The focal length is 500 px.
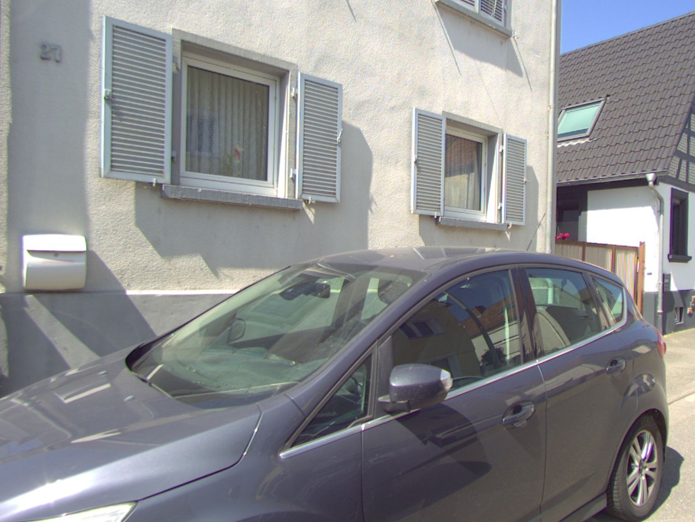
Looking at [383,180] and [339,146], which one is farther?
[383,180]

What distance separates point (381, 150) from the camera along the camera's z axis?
5607mm

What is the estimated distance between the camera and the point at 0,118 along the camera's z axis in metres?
3.55

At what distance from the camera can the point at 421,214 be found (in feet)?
19.6

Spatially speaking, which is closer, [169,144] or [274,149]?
[169,144]

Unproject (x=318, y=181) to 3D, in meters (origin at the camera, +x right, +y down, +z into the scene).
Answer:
(-0.29, -0.77, 5.04)

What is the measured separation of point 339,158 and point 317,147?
0.93 feet

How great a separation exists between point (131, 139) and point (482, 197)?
461cm

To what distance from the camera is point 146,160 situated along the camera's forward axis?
13.3 ft

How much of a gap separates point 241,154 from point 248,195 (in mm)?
675

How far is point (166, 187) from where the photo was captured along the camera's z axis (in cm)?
416

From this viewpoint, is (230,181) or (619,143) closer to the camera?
(230,181)

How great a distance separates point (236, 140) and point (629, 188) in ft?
30.4

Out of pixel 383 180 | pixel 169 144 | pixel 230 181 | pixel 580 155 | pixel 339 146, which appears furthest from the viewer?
pixel 580 155

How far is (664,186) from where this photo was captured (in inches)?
414

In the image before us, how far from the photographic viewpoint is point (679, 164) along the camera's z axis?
35.9 feet

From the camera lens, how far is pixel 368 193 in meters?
5.52

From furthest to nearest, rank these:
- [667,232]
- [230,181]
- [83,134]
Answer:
[667,232] > [230,181] > [83,134]

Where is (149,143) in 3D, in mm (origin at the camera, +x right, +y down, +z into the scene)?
(-1591, -911, 4080)

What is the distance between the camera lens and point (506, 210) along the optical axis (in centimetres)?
678

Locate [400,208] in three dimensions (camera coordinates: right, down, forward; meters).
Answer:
(0.63, -0.59, 5.78)

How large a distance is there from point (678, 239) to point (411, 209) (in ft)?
29.4

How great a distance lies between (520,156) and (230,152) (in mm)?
4128
